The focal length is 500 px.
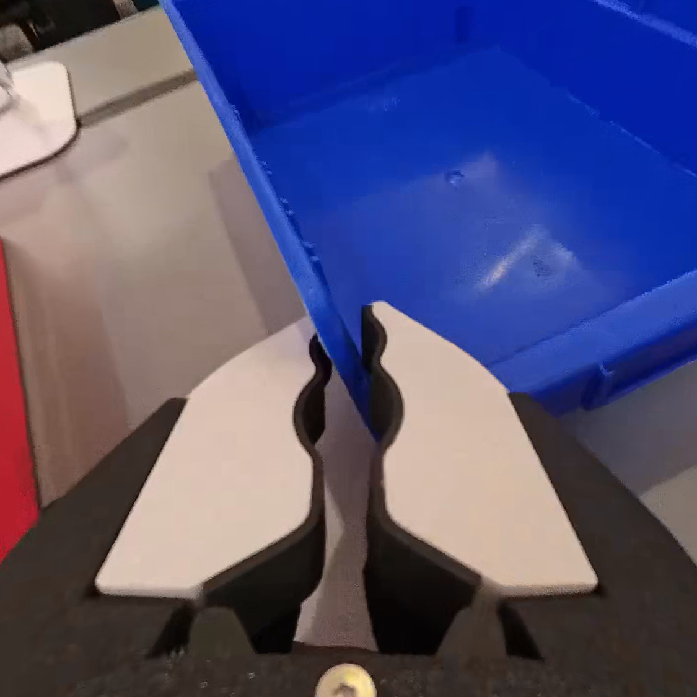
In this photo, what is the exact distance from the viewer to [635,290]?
20.8 centimetres

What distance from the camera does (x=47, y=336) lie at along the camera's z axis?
0.27 meters

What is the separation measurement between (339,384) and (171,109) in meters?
0.29

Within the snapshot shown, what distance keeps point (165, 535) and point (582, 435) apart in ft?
0.55

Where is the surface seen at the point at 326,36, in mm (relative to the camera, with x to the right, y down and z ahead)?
(-13, -195, 311)

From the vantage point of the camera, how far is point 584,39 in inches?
10.36

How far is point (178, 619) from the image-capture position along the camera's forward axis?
0.06m

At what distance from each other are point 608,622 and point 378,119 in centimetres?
30.2

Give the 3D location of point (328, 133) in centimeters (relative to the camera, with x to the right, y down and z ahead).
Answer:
(-1.2, -13.3, 30.7)

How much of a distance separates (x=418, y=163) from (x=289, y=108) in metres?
0.11

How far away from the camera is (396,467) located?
0.261 feet

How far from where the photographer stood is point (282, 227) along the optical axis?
12.6 centimetres

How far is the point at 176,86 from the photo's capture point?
40.8cm

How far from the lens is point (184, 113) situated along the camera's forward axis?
382 mm

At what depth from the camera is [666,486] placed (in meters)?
0.18

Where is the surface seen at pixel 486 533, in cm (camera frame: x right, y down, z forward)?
(1.9, 2.6, 6.9)
